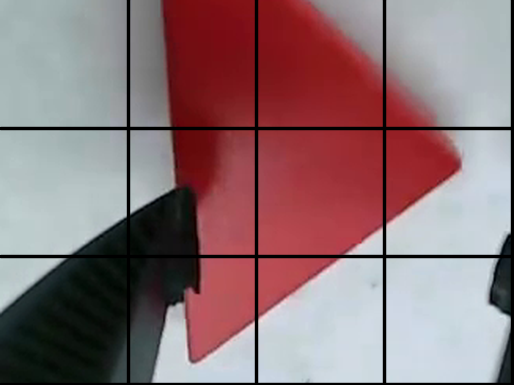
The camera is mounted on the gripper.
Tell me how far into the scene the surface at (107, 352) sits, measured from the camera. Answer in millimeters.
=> roughly 96 millimetres
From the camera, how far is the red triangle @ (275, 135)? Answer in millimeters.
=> roughly 122 millimetres
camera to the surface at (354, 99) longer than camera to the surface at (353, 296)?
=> nope
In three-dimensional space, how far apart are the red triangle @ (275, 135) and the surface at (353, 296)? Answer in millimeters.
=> roughly 40 millimetres
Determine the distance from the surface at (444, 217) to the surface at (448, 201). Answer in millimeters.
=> roughly 3 millimetres
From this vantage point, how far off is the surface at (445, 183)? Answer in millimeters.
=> roughly 130 millimetres
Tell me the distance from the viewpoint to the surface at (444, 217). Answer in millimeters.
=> roughly 134 millimetres
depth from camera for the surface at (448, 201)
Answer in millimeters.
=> roughly 132 millimetres
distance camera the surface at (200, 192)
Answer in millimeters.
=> roughly 130 millimetres
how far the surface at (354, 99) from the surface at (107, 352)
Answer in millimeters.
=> roughly 56 millimetres
